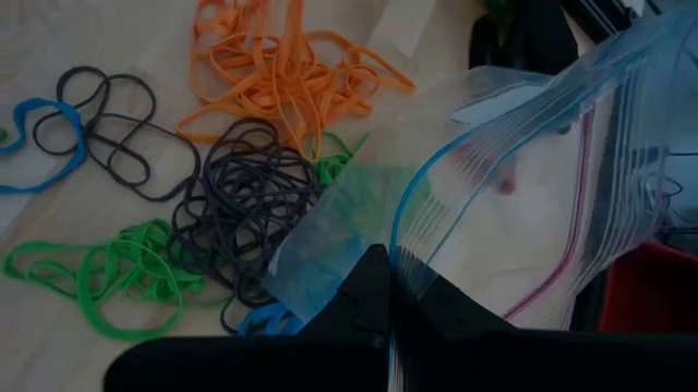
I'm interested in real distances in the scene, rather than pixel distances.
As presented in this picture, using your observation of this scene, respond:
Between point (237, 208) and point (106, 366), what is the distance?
115 millimetres

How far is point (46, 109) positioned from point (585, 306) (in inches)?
19.91

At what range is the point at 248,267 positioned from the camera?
8.93 inches

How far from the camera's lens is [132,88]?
22.2 cm

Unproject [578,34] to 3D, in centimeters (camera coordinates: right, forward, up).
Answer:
(30.1, 46.5, 21.8)

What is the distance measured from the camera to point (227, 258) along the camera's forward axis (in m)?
0.221

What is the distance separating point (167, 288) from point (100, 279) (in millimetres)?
35

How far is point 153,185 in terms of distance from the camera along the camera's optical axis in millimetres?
220

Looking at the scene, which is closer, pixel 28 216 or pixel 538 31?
pixel 28 216

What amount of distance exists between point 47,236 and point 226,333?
115 millimetres

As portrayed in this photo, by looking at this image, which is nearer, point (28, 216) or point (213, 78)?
point (28, 216)

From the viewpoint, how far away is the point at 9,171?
0.620 ft

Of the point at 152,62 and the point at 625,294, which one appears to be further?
the point at 625,294

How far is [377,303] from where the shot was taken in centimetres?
6.7

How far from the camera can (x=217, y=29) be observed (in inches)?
9.69

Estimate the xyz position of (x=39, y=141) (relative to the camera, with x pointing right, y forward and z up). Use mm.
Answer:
(-177, 196, 32)

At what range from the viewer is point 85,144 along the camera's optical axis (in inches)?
8.05
